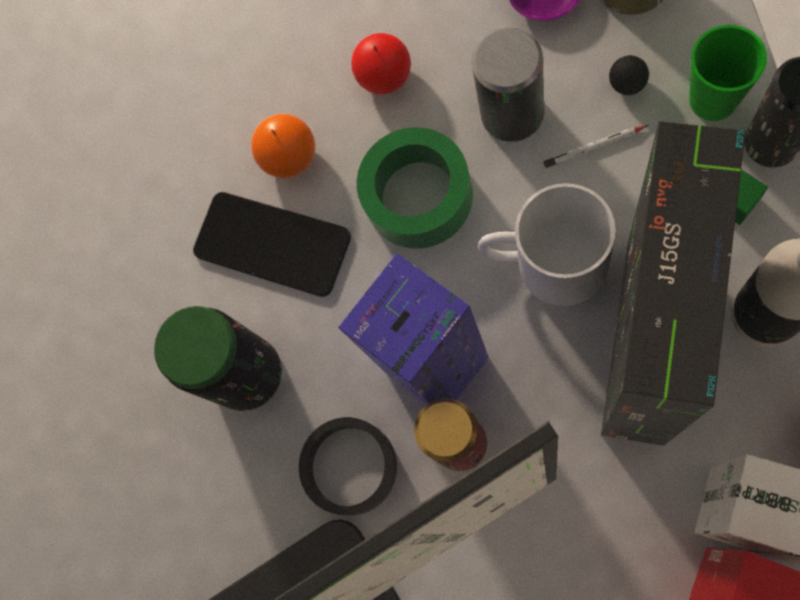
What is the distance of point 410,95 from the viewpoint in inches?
39.64

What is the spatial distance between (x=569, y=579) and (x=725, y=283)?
0.368m

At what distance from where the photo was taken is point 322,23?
1.045 metres

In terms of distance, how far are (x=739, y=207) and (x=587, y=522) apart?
0.329 meters

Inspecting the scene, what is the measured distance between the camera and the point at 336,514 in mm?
913

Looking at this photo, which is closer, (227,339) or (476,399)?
(227,339)

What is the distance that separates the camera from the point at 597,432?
892mm

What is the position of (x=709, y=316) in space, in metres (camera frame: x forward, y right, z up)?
(0.617, 0.203, -0.011)

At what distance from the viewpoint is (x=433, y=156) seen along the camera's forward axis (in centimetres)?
95.8

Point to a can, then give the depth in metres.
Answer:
(509, 83), 0.860 metres

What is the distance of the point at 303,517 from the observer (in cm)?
91.7

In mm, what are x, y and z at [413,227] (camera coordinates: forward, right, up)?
(920, 13, 71)

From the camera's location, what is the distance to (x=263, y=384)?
90.4cm

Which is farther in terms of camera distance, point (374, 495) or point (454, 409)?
point (374, 495)

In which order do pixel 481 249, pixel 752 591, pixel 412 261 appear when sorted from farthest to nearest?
pixel 412 261 > pixel 481 249 > pixel 752 591

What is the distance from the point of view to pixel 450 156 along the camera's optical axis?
3.055ft

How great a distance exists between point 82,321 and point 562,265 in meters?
0.509

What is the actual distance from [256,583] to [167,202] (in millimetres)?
414
